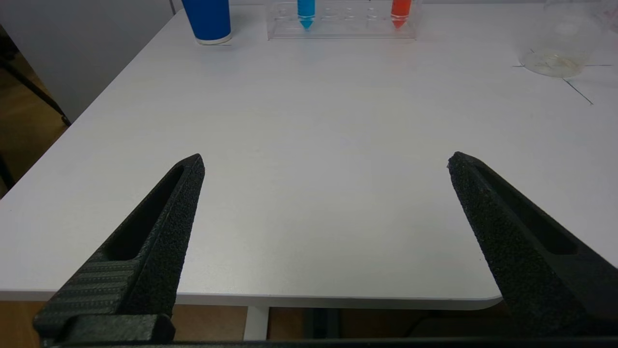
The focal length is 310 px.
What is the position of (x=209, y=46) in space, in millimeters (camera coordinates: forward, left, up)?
(494, 154, 200)

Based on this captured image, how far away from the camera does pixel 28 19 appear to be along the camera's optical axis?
2.361 feet

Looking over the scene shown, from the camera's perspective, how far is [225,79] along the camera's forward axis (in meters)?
0.413

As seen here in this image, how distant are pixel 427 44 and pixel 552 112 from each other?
0.204 m

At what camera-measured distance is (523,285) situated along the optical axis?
3.09 inches

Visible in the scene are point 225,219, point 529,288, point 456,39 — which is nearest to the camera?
point 529,288

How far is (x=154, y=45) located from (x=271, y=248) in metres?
0.434

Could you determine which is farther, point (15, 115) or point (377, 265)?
point (15, 115)

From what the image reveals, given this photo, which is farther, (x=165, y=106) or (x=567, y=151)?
(x=165, y=106)

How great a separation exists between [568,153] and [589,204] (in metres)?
0.065

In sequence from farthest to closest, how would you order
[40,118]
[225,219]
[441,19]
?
[40,118]
[441,19]
[225,219]

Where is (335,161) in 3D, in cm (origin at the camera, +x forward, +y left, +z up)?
(29.6, -2.8, 0.9)

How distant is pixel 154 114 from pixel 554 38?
0.574 metres

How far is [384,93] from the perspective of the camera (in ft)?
1.242

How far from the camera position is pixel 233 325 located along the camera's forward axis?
0.724 m

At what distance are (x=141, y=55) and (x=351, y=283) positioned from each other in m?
0.462

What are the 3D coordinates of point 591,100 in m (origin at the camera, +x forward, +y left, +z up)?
(0.357, -0.331, 0.083)

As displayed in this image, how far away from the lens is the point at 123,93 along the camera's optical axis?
395 mm

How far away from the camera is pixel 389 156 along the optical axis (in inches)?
11.78

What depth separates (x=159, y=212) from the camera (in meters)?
0.092

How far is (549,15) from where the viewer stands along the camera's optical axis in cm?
48.7

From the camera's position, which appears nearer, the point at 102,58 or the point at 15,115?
the point at 102,58

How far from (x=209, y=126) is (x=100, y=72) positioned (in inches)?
27.25
